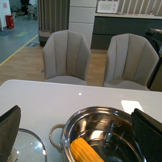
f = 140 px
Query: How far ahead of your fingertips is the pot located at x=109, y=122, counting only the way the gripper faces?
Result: 22 centimetres
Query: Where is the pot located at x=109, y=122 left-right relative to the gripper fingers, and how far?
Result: Right 13 centimetres
